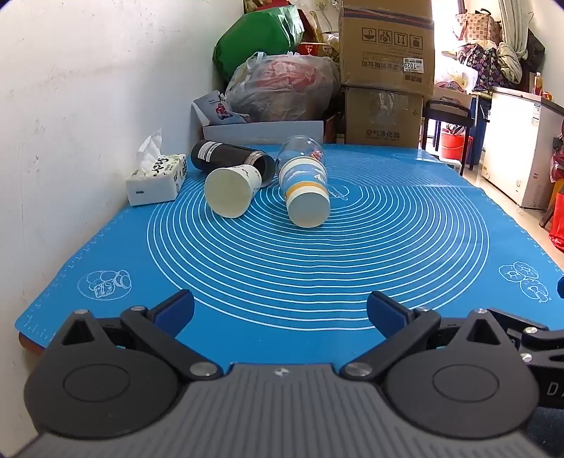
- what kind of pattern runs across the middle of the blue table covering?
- it has thin white curved lines nested inside each other like ripples.
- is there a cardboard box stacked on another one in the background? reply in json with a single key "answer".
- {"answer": "yes"}
- In terms of distance to the camera, which is greater: the blue mat at column 282, row 268 or the black tumbler at column 229, row 159? Tell me briefly.
- the black tumbler
- Distance from camera: which is greater, the surface at column 373, row 19 or the surface at column 93, row 298? Answer in a sentence.
- The surface at column 373, row 19 is the more distant one.
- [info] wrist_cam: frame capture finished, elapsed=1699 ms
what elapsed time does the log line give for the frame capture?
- the log gives an elapsed time of 1699 ms.
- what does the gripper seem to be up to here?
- it looks like it's getting ready to pick up or sort the cup-like items lying on the table.
